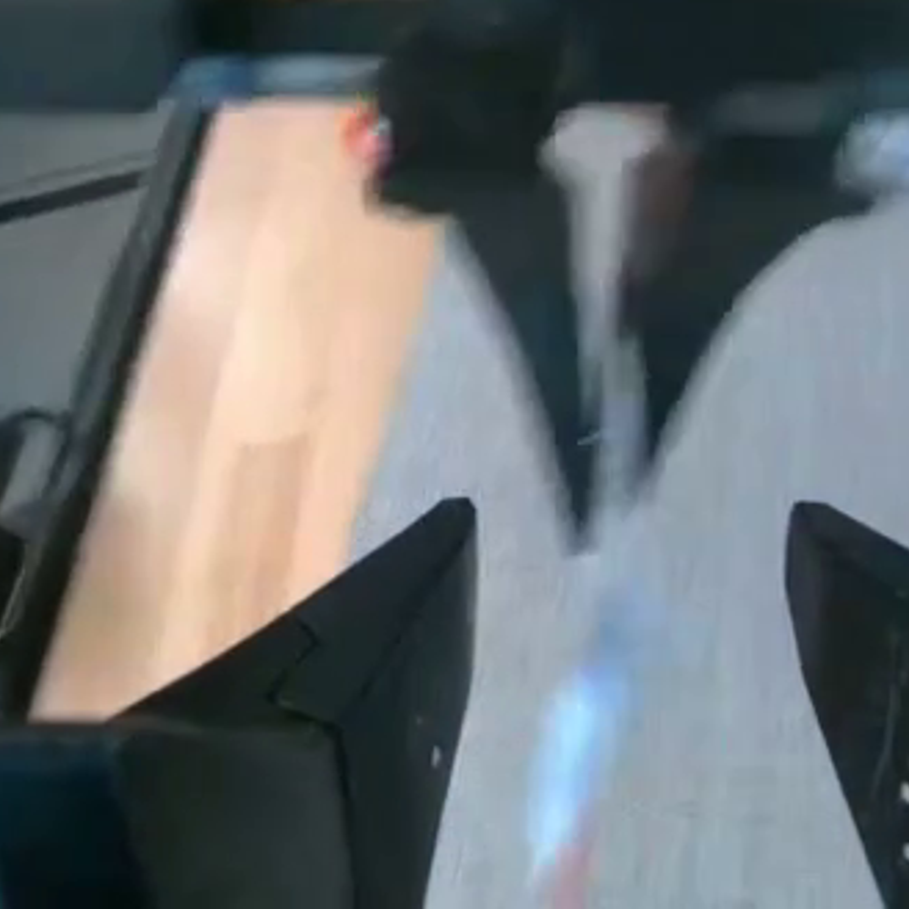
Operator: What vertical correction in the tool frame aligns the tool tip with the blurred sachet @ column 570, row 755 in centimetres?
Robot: Down: 11.7 centimetres
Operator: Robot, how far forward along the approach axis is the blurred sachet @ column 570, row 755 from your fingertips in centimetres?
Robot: 9.9 centimetres
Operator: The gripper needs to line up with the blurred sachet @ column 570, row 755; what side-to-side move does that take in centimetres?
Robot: Left: 0.6 centimetres
